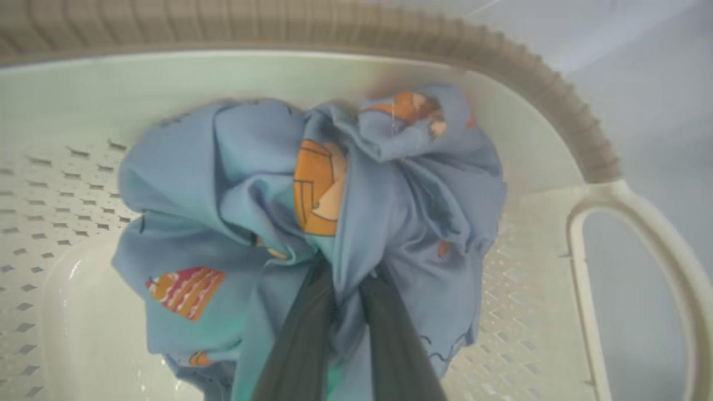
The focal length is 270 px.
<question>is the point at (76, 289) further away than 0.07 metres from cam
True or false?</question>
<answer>true</answer>
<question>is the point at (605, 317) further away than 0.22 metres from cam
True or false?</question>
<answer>true</answer>
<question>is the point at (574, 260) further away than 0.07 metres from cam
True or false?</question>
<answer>true</answer>
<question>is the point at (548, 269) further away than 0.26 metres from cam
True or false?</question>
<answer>false</answer>
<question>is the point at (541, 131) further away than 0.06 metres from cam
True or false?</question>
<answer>true</answer>
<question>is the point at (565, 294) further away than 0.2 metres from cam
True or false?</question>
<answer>false</answer>
